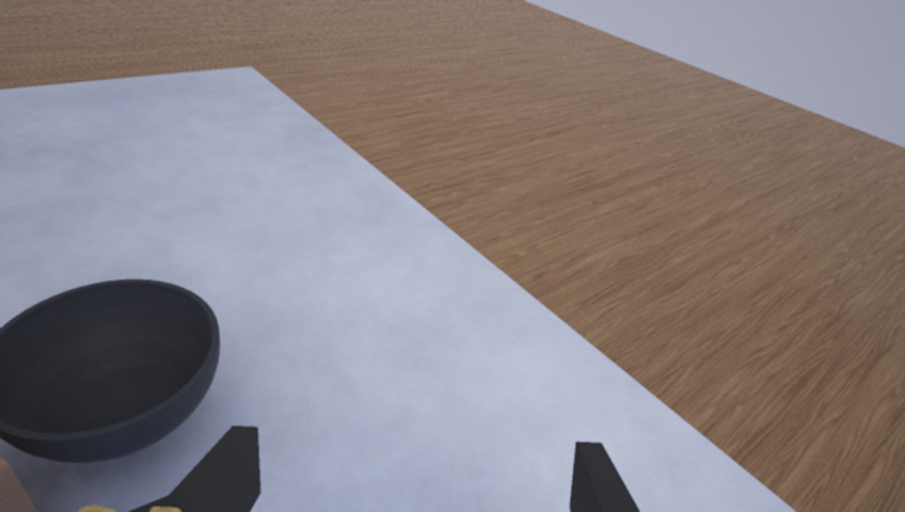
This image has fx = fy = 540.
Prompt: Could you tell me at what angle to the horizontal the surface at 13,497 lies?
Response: 90°.

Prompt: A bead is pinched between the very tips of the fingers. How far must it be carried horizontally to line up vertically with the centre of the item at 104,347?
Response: 16.6 cm.

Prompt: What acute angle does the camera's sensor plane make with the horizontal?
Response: 54°.

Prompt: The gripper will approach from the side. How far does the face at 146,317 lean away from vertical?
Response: 24°.

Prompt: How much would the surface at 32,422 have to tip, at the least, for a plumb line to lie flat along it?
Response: 38°.

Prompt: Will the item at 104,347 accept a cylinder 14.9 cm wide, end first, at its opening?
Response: No.

